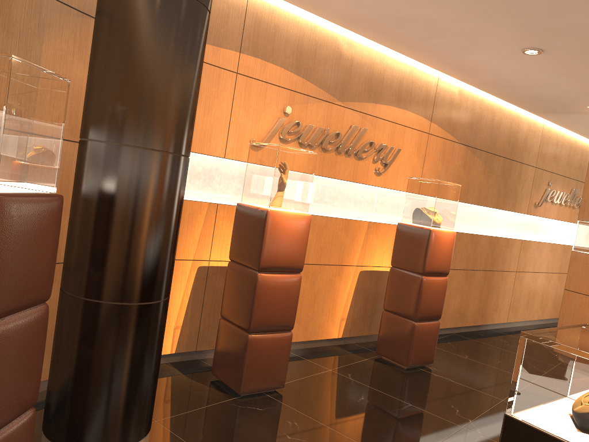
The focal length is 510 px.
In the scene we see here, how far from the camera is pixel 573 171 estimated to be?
883 centimetres

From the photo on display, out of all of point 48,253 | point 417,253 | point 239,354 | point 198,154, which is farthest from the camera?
point 417,253

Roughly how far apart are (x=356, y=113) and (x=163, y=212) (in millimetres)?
3141

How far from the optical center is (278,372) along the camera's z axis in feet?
13.6

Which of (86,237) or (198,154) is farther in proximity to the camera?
(198,154)

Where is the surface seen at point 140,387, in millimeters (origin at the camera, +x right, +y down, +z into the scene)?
(-869, 940, 2880)

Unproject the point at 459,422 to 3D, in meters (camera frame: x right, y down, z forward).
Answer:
(1.36, 1.66, 4.19)

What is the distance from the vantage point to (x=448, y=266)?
546 centimetres

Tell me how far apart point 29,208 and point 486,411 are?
13.5 ft

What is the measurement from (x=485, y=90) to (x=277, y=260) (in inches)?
164

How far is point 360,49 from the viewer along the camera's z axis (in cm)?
531

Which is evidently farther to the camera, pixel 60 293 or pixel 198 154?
pixel 198 154

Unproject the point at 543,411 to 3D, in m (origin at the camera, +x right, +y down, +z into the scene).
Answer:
(1.04, 0.79, 2.13)

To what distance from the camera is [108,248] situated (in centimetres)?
269

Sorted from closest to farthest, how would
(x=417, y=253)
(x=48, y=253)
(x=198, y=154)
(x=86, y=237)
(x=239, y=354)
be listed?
1. (x=48, y=253)
2. (x=86, y=237)
3. (x=239, y=354)
4. (x=198, y=154)
5. (x=417, y=253)

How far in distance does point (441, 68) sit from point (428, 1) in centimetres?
193

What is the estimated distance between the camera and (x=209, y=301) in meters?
4.61

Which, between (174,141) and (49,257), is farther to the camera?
(174,141)

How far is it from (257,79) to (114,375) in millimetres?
2860

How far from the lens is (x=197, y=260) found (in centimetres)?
447

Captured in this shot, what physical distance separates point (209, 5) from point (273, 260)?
1896 mm

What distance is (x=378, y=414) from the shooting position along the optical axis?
411cm

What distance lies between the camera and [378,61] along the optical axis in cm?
550
